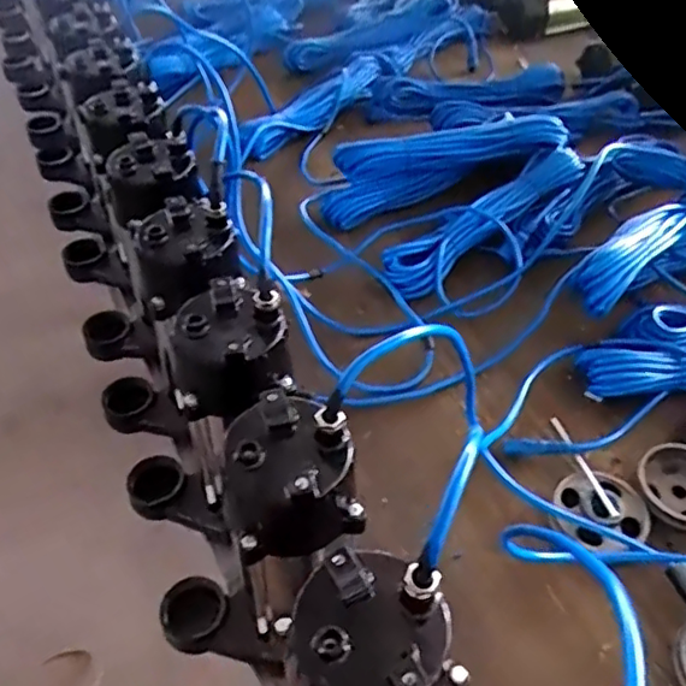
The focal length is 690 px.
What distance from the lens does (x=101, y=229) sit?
100.1 cm

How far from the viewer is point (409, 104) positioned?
4.244 feet

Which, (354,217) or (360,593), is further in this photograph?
(354,217)

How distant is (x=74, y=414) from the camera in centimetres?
192.8

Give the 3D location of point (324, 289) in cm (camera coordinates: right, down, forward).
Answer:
(-2.6, -7.4, 95.1)

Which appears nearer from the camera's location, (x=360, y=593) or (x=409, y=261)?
(x=360, y=593)

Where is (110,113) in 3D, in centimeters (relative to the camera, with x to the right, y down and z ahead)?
(-27.2, -26.8, 80.2)

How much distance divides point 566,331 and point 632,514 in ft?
0.85

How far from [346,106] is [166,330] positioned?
762mm

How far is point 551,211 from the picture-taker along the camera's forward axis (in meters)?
0.96

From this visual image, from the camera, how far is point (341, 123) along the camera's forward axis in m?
1.26

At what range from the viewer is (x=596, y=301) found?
0.80m

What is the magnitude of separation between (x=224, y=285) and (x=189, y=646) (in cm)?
29.9

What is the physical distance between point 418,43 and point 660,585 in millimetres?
1200

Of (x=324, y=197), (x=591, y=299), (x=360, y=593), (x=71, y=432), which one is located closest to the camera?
(x=360, y=593)

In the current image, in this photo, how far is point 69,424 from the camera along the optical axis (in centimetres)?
194.1

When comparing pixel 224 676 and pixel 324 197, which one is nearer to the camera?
pixel 324 197

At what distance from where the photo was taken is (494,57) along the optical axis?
1494mm

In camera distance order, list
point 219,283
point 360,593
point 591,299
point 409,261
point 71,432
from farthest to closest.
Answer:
point 71,432 > point 409,261 > point 591,299 > point 219,283 > point 360,593

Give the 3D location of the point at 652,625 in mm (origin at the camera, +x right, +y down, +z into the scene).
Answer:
(280, 255, 620)

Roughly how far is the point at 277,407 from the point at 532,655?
0.36m

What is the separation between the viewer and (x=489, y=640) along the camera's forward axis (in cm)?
64.9

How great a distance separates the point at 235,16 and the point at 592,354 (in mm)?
1201
